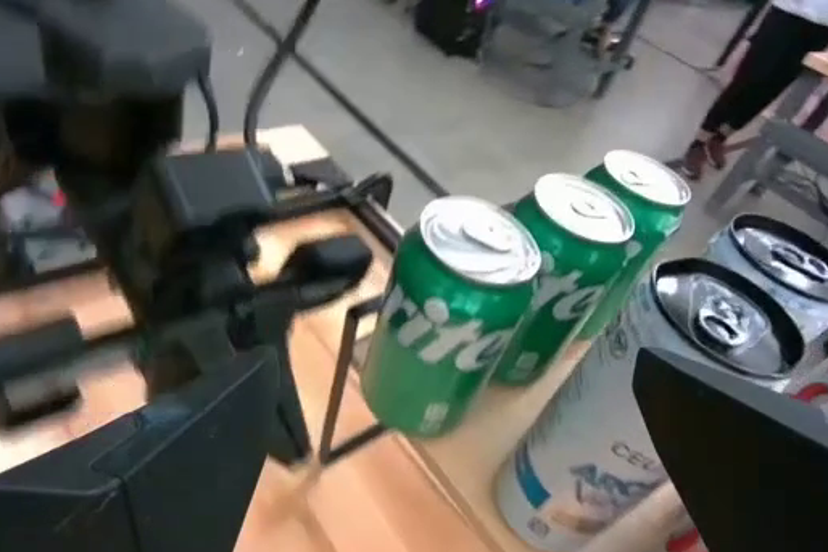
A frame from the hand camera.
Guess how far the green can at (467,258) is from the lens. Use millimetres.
It's about 214 millimetres away.

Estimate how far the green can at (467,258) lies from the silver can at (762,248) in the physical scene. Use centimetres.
Just about 12.2 centimetres.

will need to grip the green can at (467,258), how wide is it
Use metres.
Somewhere near 0.058 metres.

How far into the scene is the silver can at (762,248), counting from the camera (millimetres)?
215 millimetres or so.

